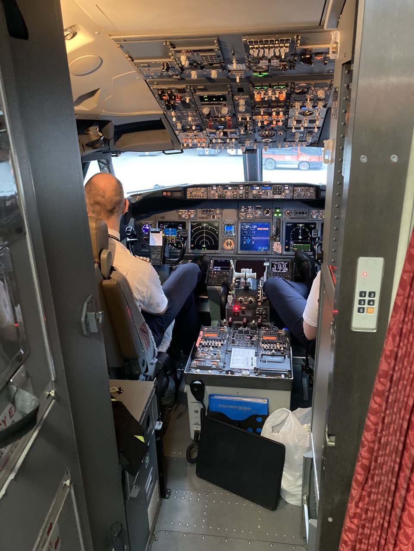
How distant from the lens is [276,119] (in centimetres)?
302

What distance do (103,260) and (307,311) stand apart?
1242mm

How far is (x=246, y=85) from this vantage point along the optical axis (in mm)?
2352

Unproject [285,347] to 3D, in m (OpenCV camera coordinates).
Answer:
(0.55, 0.50, 2.76)

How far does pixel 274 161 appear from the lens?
5902 mm

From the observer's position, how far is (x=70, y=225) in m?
1.12

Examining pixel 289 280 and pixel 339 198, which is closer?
pixel 339 198

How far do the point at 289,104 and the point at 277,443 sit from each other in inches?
86.1

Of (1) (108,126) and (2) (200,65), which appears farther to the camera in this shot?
(1) (108,126)

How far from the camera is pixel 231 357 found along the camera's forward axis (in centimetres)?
267

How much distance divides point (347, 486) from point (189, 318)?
263cm

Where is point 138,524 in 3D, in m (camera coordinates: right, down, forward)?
(-0.33, 1.19, 1.88)

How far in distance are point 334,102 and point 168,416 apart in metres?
2.45

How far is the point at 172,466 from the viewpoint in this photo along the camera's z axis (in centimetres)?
257

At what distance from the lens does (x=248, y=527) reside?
2.17m

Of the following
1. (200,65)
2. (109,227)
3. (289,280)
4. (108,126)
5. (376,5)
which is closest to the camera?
(376,5)

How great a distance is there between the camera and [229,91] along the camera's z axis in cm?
246

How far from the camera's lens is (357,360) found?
109 centimetres

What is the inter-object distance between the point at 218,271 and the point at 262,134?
1.62 meters

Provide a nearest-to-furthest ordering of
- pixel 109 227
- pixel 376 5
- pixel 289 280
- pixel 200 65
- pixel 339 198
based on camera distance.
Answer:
pixel 376 5 → pixel 339 198 → pixel 200 65 → pixel 109 227 → pixel 289 280

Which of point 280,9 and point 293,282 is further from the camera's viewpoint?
point 293,282

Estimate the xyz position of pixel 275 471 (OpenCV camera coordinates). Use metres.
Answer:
(0.39, 1.12, 2.26)

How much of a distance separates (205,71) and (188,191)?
2.62 meters
